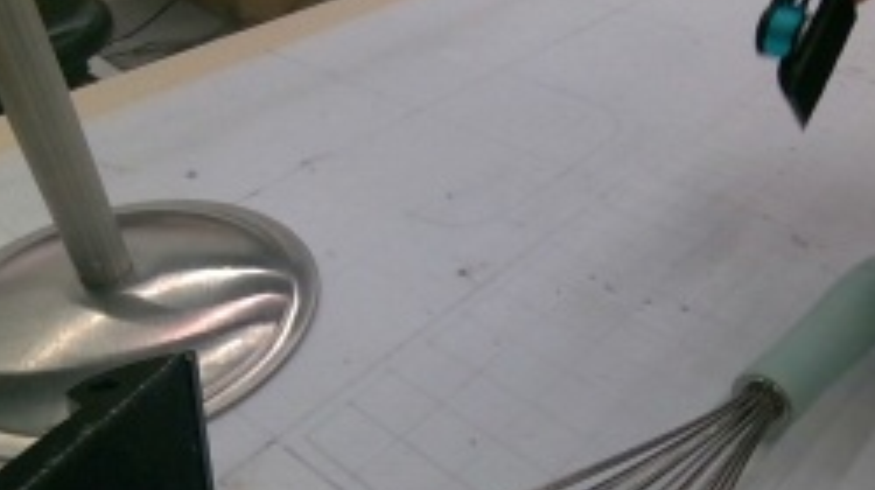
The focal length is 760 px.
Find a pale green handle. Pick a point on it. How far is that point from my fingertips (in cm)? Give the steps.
Where the fingertips would meet: at (562, 393), depth ≈ 11.4 cm
Pale green handle: at (859, 309), depth ≈ 26.1 cm
Ahead = object depth - fingertip depth = 26.1 - 11.4 = 14.7 cm
Right of the fingertips ≈ 11.5 cm
Down from the fingertips ≈ -1.9 cm
Total distance = sqrt(ahead^2 + right^2 + down^2) = sqrt(14.7^2 + 11.5^2 + (-1.9)^2) = 18.8 cm
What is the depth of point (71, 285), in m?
0.281
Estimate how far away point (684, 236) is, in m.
0.331
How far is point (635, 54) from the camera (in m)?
0.475
